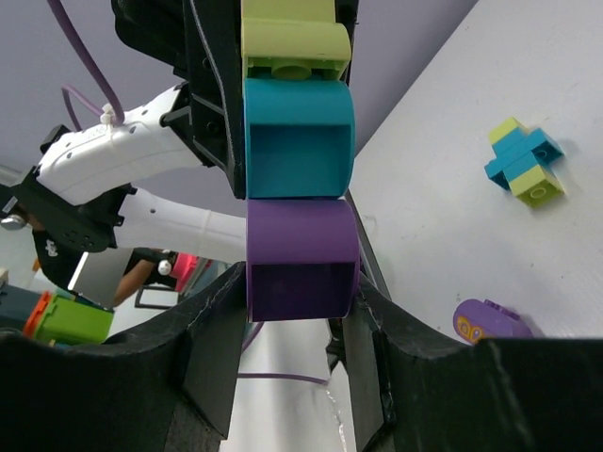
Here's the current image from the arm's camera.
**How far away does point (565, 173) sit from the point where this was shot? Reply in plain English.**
Looks like 350 mm.

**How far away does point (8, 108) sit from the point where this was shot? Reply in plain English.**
Looks like 642 mm.

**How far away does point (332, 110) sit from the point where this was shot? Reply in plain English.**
Looks like 109 mm.

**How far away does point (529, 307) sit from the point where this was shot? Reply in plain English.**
Looks like 332 mm.

